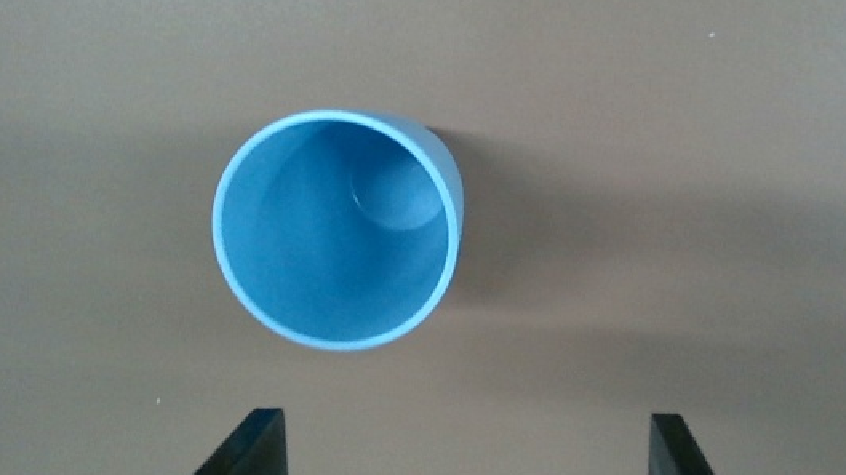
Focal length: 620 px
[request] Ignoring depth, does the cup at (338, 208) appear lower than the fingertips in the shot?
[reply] No.
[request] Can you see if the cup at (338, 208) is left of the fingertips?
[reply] Yes
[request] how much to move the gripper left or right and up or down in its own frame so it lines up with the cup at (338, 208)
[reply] Go 6.9 cm left and 4.3 cm up.
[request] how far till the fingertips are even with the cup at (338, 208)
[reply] 12.6 cm more.
